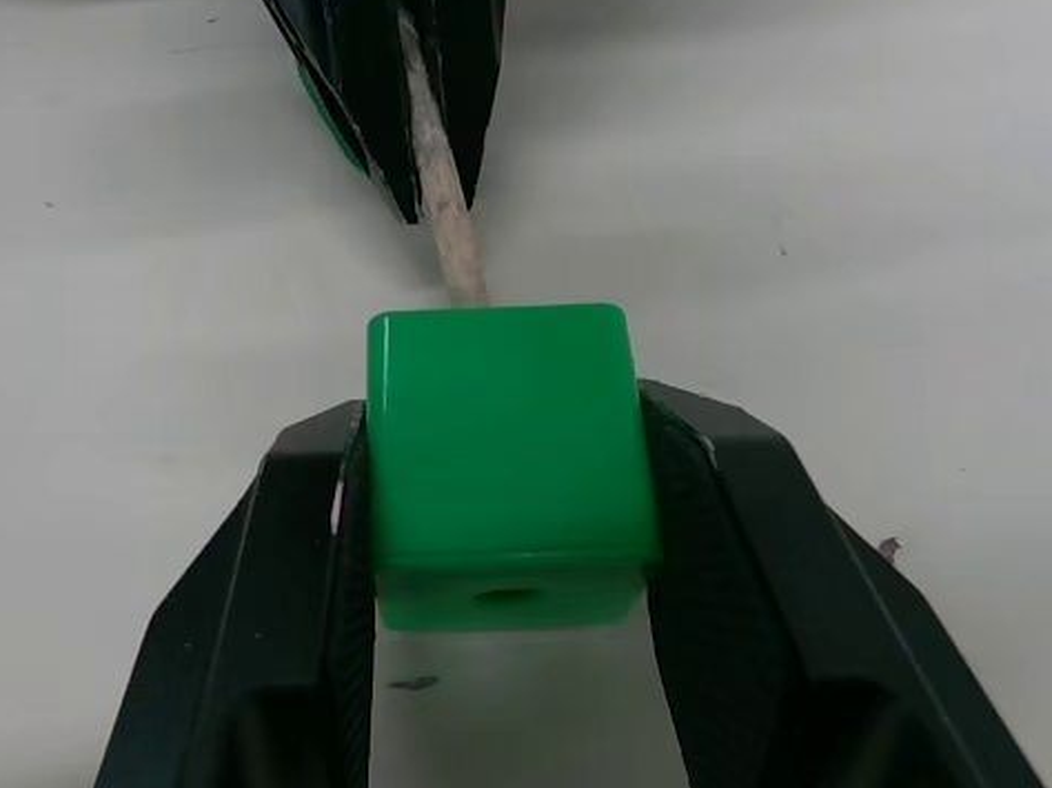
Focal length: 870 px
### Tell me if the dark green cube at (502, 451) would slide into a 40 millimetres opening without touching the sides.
yes

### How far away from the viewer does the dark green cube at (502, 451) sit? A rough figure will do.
approx. 81 millimetres

